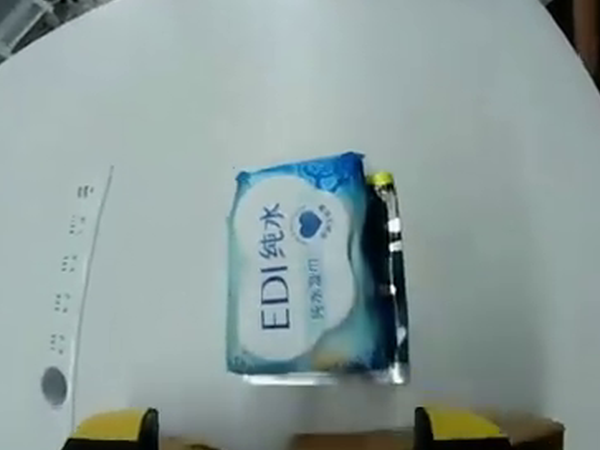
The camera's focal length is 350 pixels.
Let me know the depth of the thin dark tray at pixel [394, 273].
I'd say 0.244 m.
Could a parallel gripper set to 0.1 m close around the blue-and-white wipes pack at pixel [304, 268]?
yep
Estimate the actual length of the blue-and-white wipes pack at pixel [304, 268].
0.124 m.
